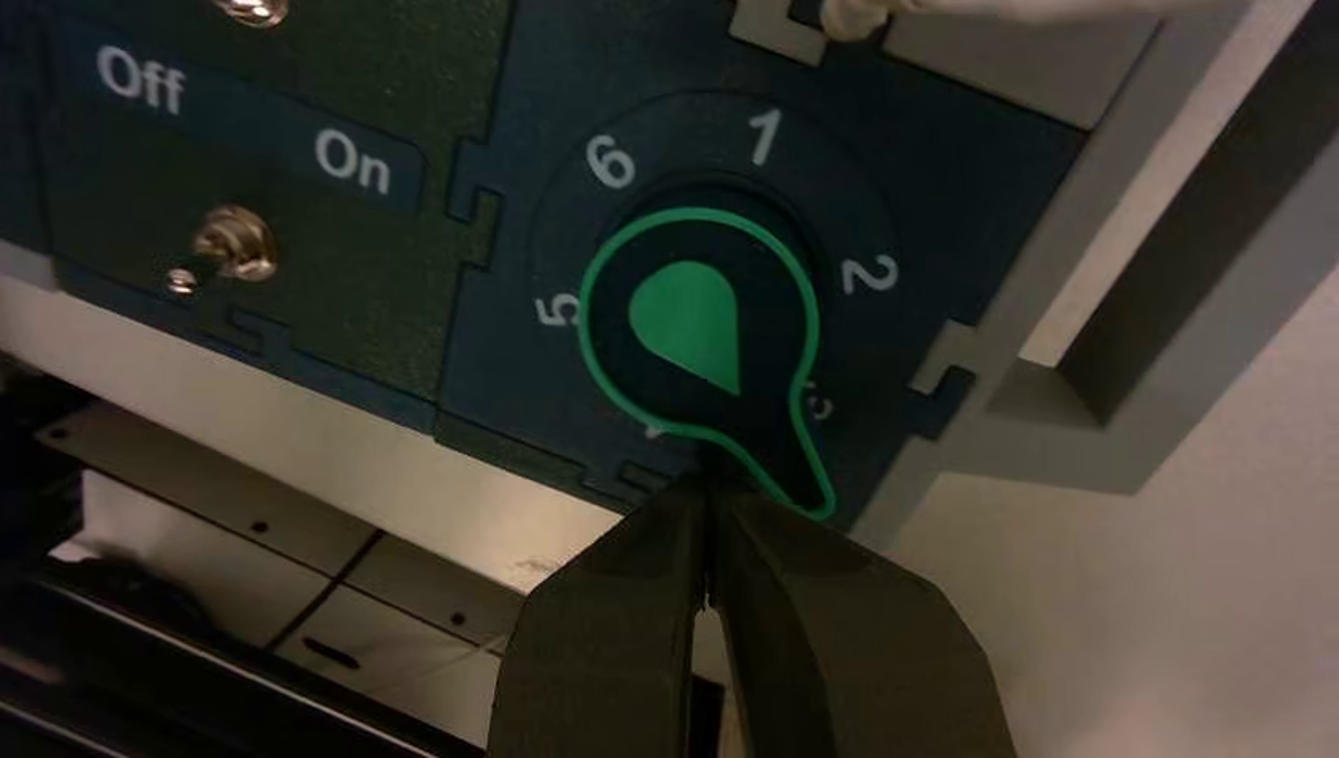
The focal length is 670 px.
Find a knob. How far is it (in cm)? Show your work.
Position in the image: (689, 324)
Edge pixels: (588, 367), (818, 348)
Size in pixels = sqrt((818 - 588)**2 + (367 - 348)**2) = 231 px
True size ~ 4.0 cm
Depth = focal length * true size / size in pixels = 670 * 4.0 / 231 = 11.6 cm
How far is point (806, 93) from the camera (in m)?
0.114
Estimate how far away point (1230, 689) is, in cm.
26.0
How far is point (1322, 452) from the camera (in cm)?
21.2
